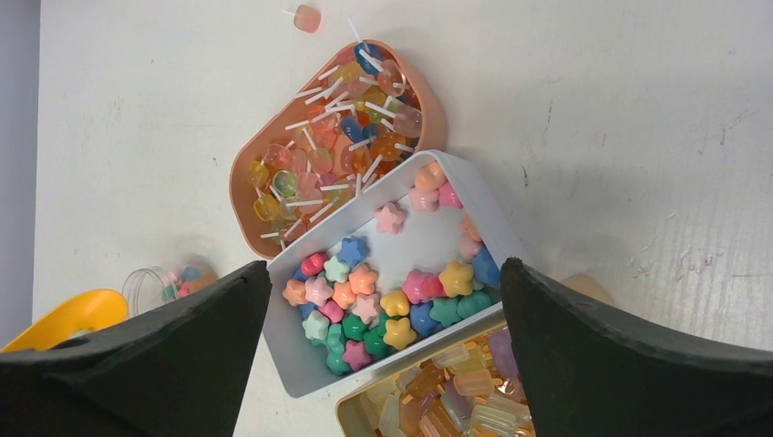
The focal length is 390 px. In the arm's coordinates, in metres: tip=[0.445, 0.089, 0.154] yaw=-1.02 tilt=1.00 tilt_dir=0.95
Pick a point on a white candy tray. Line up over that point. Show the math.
White candy tray: pixel (421, 245)
Going straight down, the gripper lands at: (477, 251)
Error right in the picture ≈ -0.049 m
Error up in the picture ≈ 0.002 m
Picture right, in the arm's axes = (cos(yaw), sin(yaw)) = (cos(-1.02), sin(-1.02)) = (0.523, -0.852)
Picture up, in the arm's axes = (-sin(yaw), cos(yaw)) = (0.852, 0.523)
Move = error right * picture right + error up * picture up = -0.049 * (0.523, -0.852) + 0.002 * (0.852, 0.523) = (-0.024, 0.043) m
Target = tip + move = (0.445, 0.089) + (-0.024, 0.043) = (0.421, 0.132) m
Length of the move = sqrt((-0.024)^2 + 0.043^2) = 0.049 m
Lined up already (within 0.02 m)? 0.049 >= 0.02, so no
